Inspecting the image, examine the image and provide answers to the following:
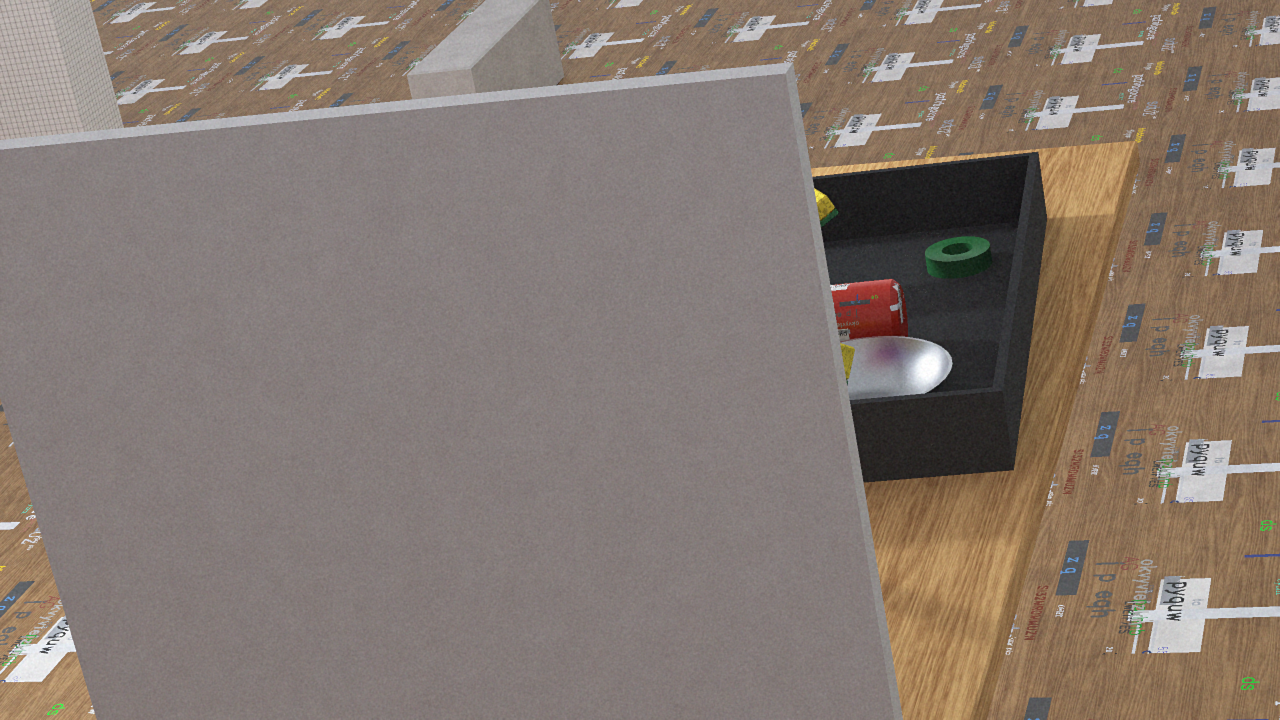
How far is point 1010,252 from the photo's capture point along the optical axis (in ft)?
8.925

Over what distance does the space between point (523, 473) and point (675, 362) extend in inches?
5.09

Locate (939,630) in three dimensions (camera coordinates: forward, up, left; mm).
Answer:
(2032, -207, -230)

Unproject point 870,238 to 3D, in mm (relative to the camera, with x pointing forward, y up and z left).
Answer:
(2832, 130, -246)

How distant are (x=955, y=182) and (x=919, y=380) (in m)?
0.421

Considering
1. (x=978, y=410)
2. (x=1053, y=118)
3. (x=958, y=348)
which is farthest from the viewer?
(x=1053, y=118)

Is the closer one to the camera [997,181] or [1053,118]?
[997,181]

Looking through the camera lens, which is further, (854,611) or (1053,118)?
(1053,118)

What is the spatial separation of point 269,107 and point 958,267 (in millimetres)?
3795

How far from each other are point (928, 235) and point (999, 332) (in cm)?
29.6

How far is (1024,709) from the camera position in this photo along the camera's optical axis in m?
3.158

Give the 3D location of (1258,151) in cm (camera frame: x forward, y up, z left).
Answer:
(475.6, 37.4, -111.0)

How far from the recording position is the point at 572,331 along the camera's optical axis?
5.166 ft

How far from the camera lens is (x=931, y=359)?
95.80 inches

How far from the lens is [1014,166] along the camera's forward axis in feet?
9.099

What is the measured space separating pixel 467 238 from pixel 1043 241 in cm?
127.6

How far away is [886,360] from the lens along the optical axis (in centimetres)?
246.8

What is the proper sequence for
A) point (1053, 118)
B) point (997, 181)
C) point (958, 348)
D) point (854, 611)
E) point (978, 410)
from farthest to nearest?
point (1053, 118) > point (997, 181) > point (958, 348) > point (978, 410) > point (854, 611)

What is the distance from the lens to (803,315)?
1.530m

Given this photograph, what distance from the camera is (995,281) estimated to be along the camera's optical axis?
2.655 m

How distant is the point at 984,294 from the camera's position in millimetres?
2629

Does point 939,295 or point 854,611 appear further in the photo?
point 939,295

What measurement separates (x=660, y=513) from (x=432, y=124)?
10.82 inches
